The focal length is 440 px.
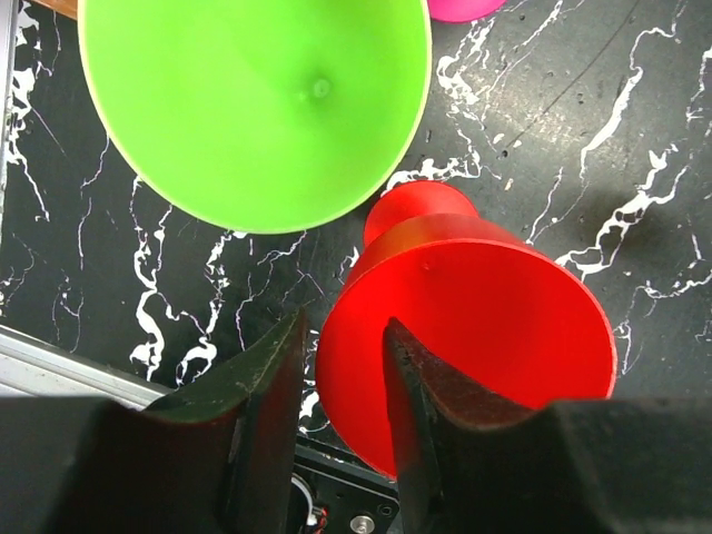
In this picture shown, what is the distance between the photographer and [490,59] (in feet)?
0.79

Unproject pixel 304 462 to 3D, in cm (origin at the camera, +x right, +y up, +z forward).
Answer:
(-3.5, -15.3, 34.5)

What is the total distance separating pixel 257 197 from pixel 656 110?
242 mm

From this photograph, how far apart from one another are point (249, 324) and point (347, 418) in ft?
0.60

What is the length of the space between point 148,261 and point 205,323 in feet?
0.19

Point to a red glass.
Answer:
(467, 312)

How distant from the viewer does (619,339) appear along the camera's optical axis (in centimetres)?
29.1

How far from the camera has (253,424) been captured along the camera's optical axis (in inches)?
2.81

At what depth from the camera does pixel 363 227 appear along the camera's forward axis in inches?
11.01

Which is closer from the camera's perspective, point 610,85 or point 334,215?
point 334,215

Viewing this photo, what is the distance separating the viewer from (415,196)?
0.26 metres

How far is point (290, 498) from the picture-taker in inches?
12.53

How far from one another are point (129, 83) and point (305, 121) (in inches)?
3.43

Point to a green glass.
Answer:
[244,100]

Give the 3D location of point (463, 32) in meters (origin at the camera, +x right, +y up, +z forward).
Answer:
(0.064, 0.131, 0.238)

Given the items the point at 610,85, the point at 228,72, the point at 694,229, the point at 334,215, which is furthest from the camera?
the point at 694,229

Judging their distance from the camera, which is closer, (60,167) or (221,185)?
(221,185)

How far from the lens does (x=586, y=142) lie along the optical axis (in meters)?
0.25

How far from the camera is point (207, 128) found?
0.14 meters
